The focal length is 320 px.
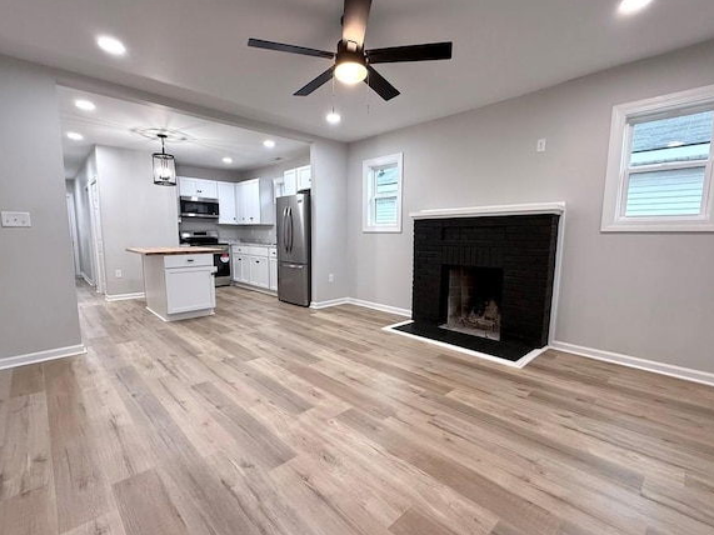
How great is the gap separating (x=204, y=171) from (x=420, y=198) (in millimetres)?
5329

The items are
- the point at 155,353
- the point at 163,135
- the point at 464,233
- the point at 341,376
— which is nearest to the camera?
the point at 341,376

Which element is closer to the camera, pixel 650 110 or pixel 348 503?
pixel 348 503

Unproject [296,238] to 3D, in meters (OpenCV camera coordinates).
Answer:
(-0.95, -0.45, 5.17)

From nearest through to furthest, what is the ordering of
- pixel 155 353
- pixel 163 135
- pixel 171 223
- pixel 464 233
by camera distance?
pixel 155 353
pixel 464 233
pixel 163 135
pixel 171 223

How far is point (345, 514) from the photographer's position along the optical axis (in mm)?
1343

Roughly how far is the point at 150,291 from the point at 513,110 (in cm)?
535

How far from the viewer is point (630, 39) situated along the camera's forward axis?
245 cm

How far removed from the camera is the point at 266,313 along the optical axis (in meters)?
4.77

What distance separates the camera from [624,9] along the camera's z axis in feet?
6.97

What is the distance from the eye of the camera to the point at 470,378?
2.60 metres

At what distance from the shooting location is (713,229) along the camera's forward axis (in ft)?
8.13

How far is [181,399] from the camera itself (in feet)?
7.39

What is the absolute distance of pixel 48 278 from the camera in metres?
2.92

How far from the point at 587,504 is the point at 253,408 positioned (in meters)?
1.87

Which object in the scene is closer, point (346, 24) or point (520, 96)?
point (346, 24)

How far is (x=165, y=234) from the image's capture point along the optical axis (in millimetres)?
6225

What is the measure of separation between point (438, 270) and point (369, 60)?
2.47 m

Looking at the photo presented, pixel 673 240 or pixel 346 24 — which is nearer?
pixel 346 24

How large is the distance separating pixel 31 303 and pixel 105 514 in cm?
249

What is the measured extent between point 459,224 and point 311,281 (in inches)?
97.0

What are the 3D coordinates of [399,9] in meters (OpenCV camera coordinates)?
(0.28, -1.67, 2.16)

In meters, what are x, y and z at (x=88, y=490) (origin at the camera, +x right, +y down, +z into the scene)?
(-1.22, 1.01, 1.44)
